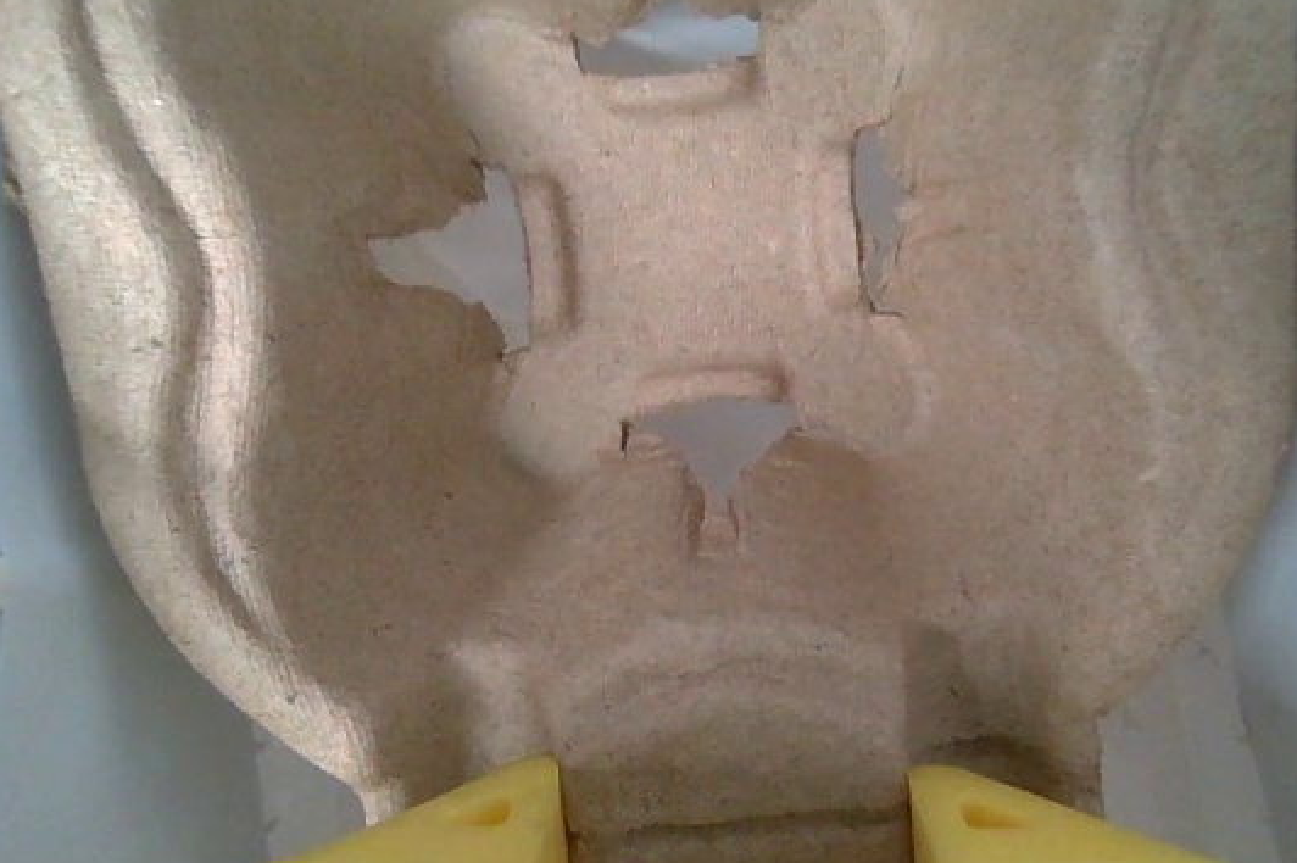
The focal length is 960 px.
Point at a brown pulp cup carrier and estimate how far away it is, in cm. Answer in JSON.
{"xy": [691, 223], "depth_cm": 10.0}
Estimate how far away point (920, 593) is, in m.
0.099
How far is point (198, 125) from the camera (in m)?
0.078
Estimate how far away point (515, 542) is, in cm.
10.2
